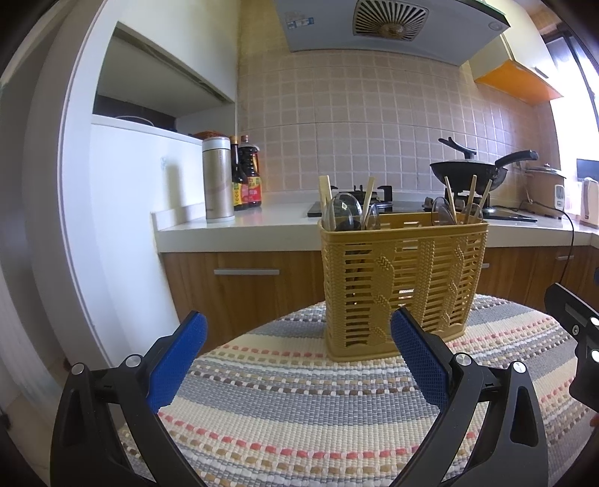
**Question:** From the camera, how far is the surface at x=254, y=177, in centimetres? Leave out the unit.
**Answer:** 84.0

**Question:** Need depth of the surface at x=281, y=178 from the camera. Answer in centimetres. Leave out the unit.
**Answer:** 98.1

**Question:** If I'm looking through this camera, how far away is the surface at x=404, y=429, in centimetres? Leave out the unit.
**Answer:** 13.3

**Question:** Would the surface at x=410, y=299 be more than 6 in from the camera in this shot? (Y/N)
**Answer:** Y.

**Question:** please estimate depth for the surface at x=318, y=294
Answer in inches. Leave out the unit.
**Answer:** 18.0

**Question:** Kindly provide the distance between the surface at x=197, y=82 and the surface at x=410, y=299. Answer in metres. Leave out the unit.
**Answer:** 0.907

